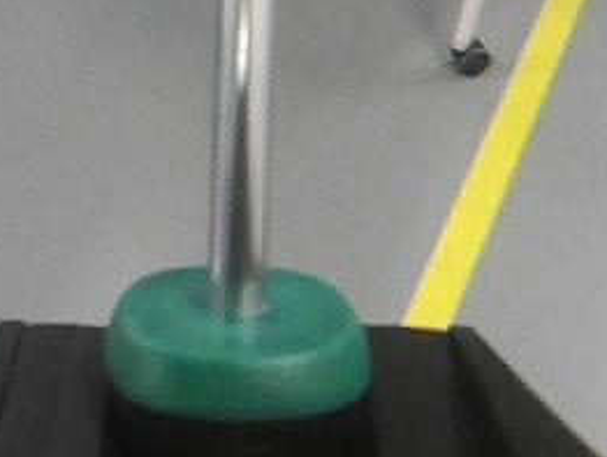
Compute the depth of the surface at column 205, row 351 in camera coordinates. No need to be exact.
Answer: 0.1 meters
Compute the depth of the surface at column 323, row 133 in camera coordinates. No need to be exact.
Answer: 1.7 meters
Compute the depth of the surface at column 605, row 216 in camera coordinates. No need to be exact.
Answer: 1.6 meters
